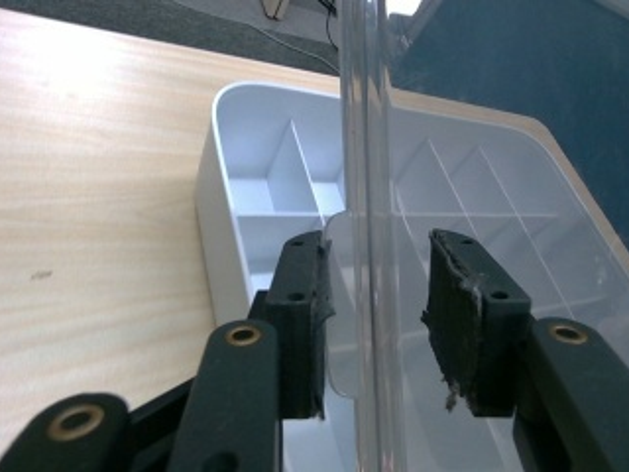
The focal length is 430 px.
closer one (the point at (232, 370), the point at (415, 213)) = The point at (232, 370).
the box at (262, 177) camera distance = 31 cm.
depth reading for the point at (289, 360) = 7 cm.
